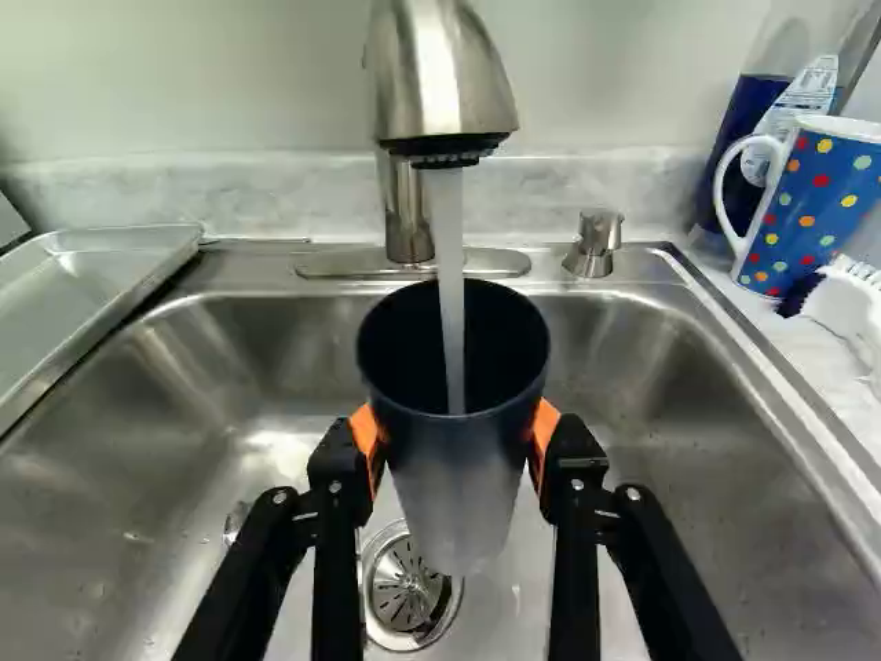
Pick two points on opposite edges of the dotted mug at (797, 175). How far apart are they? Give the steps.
True span ≈ 13.4 cm
Endpoints: (797, 119), (797, 278)
Span in the image = 278 - 119 = 159 px
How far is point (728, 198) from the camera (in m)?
0.324
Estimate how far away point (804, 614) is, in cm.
18.6
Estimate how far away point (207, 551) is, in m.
0.344
